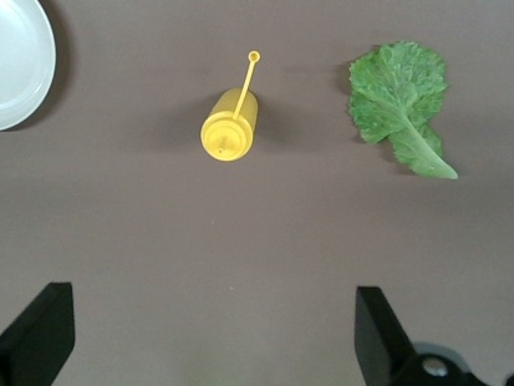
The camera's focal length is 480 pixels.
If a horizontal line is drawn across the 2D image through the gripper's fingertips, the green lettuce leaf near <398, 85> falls above it.
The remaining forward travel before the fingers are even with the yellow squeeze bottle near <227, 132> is 26.8 centimetres.
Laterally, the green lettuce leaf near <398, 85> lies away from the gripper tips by 18.1 centimetres to the right.
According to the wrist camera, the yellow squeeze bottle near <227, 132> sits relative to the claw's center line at 2.0 centimetres up.
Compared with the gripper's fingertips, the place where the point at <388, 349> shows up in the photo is lower.
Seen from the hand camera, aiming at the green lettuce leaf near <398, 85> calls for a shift up.
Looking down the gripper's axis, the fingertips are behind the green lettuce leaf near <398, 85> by 38.5 centimetres.
